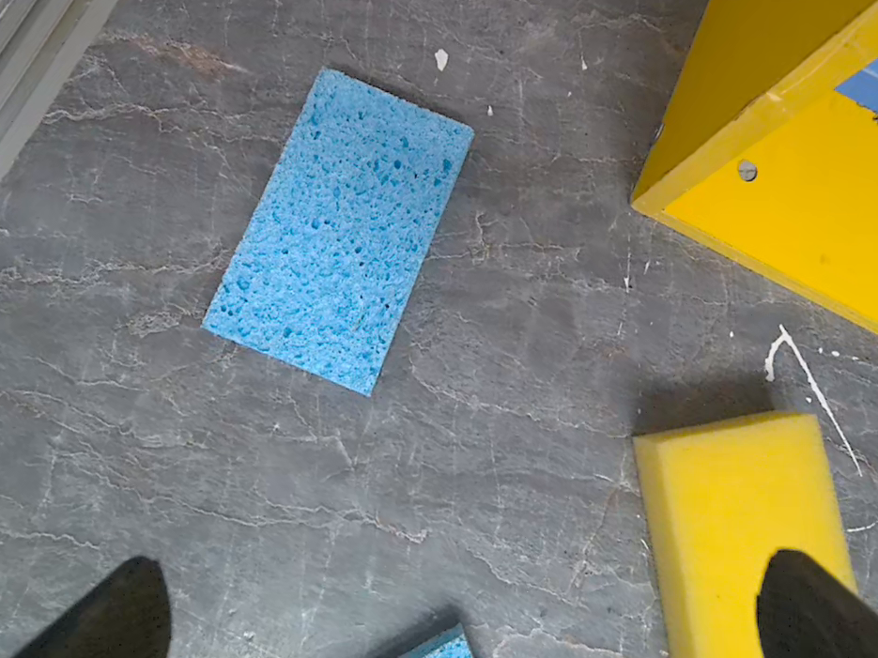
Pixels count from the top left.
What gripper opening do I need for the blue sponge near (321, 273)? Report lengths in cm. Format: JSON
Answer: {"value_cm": 7.3}
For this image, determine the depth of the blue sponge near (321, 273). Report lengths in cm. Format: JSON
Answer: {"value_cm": 26.9}
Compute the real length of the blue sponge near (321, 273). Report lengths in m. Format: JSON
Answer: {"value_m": 0.119}
